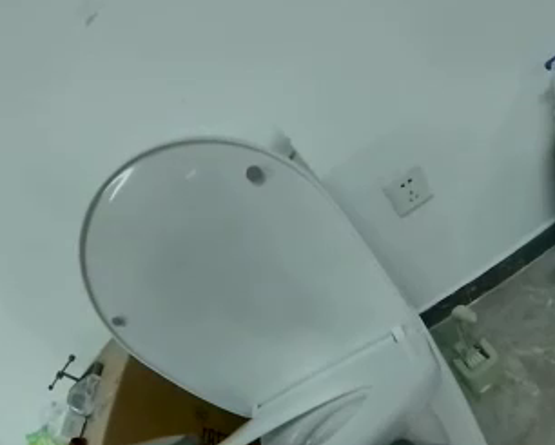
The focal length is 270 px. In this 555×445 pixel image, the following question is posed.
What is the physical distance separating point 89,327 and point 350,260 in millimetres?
702

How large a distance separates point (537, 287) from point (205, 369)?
0.863 meters

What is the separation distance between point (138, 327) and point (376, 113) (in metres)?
0.514

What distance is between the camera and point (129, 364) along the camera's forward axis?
432mm

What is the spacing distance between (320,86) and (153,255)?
1.199 feet

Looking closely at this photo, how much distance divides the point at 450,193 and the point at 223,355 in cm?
55.5

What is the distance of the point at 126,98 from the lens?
1.413 ft

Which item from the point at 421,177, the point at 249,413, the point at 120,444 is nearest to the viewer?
the point at 120,444

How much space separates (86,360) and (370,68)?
39.51 inches

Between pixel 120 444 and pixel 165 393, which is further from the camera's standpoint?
pixel 165 393

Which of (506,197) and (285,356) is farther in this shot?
(506,197)

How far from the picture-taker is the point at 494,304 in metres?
0.632

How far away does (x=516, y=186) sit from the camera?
21.33 inches

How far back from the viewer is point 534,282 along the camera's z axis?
59.0 centimetres

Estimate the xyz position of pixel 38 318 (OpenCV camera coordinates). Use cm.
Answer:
(-66.7, 22.1, 59.2)

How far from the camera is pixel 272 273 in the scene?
1.013 feet

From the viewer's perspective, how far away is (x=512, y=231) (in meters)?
0.593

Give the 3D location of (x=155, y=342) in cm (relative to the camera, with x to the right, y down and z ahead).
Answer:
(-17.9, 16.3, 34.8)

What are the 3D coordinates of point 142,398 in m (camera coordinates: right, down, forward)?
(-0.252, 0.302, 0.396)

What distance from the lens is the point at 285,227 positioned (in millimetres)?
289

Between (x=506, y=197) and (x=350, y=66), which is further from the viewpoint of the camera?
(x=506, y=197)

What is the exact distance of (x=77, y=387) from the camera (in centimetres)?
49.5

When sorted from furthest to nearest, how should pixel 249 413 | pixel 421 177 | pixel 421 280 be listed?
1. pixel 421 280
2. pixel 421 177
3. pixel 249 413
